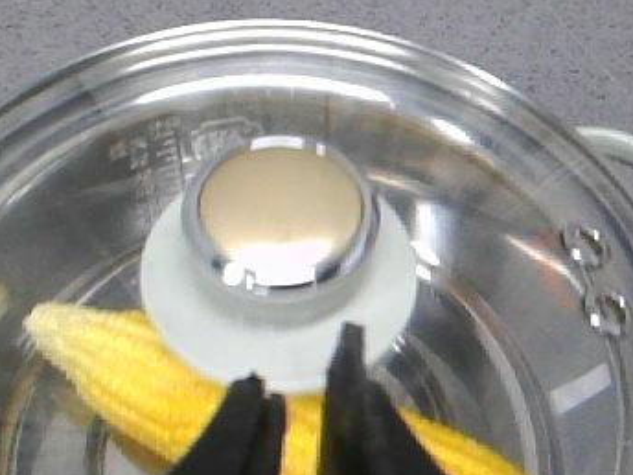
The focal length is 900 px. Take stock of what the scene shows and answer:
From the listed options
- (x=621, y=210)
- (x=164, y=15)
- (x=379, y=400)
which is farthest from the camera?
(x=164, y=15)

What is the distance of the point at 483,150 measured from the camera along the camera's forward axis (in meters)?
0.31

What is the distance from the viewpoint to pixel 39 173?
0.956 feet

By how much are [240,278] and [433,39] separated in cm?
36.2

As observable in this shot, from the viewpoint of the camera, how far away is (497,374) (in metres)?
0.32

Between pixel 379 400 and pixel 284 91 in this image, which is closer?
pixel 379 400

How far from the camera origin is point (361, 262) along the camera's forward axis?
0.20 meters

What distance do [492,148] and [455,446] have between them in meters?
0.10

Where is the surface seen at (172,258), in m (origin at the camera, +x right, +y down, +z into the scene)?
(-0.036, 0.005, 0.225)

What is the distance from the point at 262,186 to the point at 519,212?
128 millimetres

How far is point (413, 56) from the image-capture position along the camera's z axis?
1.026 feet

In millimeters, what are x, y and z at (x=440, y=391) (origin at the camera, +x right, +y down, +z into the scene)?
(46, 56, 331)

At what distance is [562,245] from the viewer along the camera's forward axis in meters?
0.29

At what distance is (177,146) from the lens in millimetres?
314

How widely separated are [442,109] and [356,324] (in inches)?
5.07

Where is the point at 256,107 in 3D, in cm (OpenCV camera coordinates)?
(-2.1, -4.5, 31.2)

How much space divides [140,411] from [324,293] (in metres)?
0.12

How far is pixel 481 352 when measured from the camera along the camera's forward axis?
324 millimetres

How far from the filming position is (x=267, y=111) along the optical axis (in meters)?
0.31

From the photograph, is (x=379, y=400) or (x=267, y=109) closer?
(x=379, y=400)

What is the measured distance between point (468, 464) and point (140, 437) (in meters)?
0.11

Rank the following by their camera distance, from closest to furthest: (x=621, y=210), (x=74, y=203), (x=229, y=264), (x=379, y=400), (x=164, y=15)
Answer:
(x=379, y=400) < (x=229, y=264) < (x=621, y=210) < (x=74, y=203) < (x=164, y=15)

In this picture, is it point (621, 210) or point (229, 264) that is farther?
point (621, 210)
